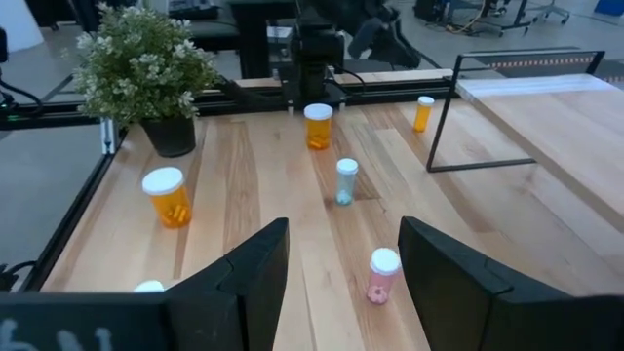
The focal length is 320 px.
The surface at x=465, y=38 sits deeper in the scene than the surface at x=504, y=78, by 3.434 m.
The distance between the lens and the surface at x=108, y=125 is 0.516 m.
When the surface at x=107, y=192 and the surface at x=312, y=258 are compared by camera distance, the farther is the surface at x=107, y=192.
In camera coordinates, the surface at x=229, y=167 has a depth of 0.496 m.
